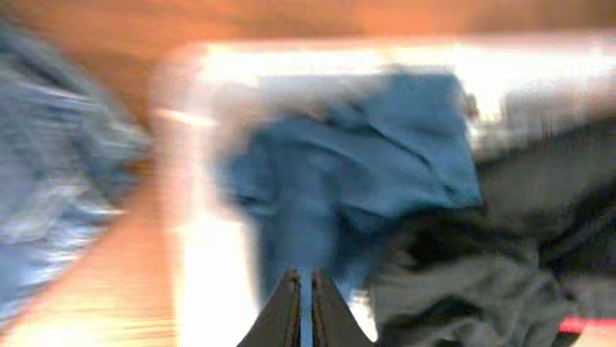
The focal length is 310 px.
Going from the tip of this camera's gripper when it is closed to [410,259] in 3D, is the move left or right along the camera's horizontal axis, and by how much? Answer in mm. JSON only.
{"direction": "right", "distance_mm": 79}

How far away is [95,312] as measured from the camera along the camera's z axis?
0.982 feet

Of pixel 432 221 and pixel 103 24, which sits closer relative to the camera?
pixel 432 221

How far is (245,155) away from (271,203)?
2.09 inches

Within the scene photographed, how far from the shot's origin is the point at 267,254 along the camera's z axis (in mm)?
274

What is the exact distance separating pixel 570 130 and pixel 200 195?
1.264 ft

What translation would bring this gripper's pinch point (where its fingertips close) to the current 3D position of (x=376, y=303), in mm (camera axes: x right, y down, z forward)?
(53, 65, 145)

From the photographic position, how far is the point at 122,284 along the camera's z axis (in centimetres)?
30.1

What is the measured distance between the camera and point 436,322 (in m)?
0.238

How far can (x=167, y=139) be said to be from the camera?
300 mm

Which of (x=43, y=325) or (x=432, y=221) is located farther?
(x=43, y=325)

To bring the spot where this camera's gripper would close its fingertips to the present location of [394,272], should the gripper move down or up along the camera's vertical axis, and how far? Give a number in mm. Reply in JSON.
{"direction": "down", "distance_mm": 40}

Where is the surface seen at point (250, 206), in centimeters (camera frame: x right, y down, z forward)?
(-5.5, 3.0, 29.1)

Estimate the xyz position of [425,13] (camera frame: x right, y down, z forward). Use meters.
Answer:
(0.122, -0.168, 0.325)

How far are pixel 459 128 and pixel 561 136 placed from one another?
15.4 cm

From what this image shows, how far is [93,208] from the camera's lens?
294mm

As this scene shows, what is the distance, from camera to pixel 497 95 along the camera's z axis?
32.3cm

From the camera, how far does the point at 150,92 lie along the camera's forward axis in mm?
297

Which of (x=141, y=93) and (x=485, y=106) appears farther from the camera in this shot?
(x=485, y=106)

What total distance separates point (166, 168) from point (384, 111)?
210mm

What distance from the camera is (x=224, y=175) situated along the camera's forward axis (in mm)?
297

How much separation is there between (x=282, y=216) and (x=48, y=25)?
0.912 ft

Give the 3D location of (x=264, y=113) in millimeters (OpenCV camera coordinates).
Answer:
(-44, -59, 301)

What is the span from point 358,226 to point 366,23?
207 millimetres

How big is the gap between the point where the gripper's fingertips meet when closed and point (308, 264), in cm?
16.1
